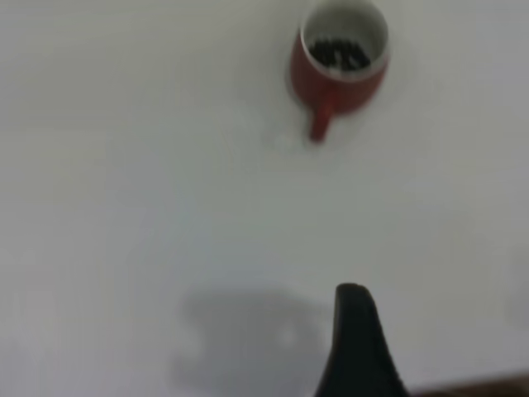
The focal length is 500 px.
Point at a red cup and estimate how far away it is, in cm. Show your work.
Location: (331, 91)
Endpoints: (290, 71), (385, 71)
Span in pixels = 385 − 290 = 95 px
True span ≈ 9.3 cm
Distance from the camera = focal length × true span / span in pixels = 500 × 9.3 / 95 = 48.9 cm
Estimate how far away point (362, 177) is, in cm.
50.9
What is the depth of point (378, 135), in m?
0.517
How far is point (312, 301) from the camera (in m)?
0.488
